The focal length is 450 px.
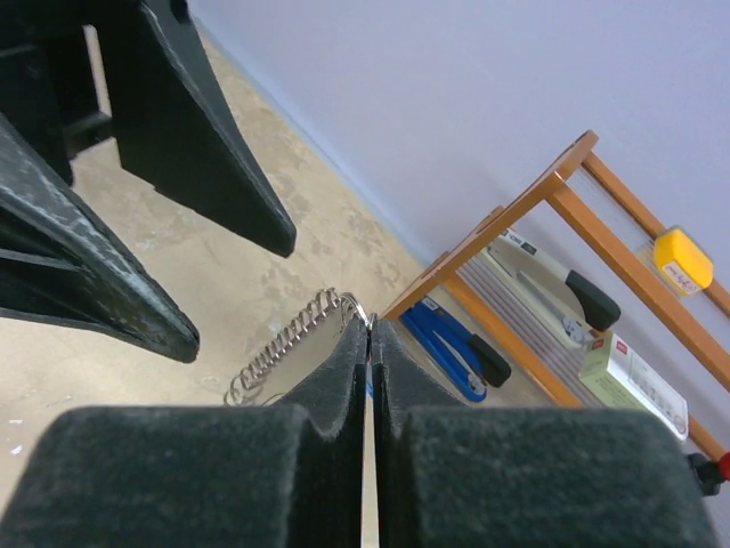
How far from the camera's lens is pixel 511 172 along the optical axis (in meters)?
0.545

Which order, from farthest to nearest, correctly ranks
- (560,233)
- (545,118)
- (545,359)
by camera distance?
1. (560,233)
2. (545,118)
3. (545,359)

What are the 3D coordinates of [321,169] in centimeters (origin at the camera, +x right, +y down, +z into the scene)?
(-7.4, -15.9, 64.4)

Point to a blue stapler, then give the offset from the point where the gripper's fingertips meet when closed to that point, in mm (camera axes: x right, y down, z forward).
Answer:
[456,343], offset (103, 60, 393)

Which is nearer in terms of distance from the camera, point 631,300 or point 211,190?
point 211,190

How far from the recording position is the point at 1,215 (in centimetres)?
10.2

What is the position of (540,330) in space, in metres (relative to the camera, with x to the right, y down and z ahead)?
(0.176, 0.053, 0.470)

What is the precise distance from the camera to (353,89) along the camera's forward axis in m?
0.609

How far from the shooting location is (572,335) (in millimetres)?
473

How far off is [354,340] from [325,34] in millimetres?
585

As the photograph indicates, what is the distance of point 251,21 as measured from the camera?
0.644 metres

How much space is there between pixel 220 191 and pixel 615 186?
345 mm

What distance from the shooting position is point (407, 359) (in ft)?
0.349

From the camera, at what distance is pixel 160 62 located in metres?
0.133

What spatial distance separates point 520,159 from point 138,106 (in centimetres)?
46.9

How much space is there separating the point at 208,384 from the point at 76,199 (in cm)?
35.3

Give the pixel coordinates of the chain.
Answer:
(285,348)

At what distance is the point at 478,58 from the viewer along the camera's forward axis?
50.3 centimetres

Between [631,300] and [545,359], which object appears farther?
[631,300]
